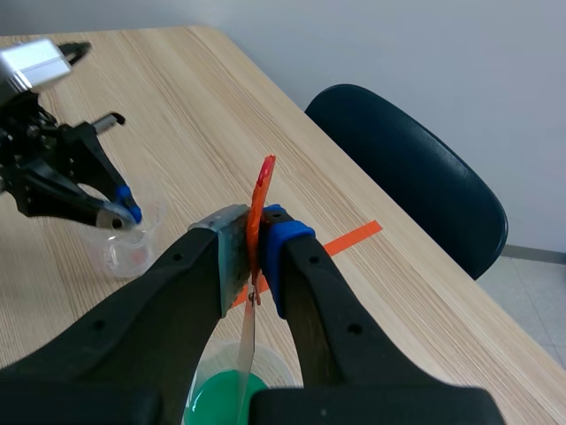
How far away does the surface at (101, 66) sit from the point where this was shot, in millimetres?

Its depth is about 644 mm.

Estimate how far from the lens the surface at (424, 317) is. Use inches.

17.7 in.

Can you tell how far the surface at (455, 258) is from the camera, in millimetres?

Roughly 542 mm from the viewpoint.

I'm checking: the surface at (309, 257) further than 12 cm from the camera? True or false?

False.

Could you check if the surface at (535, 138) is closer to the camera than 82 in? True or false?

True.

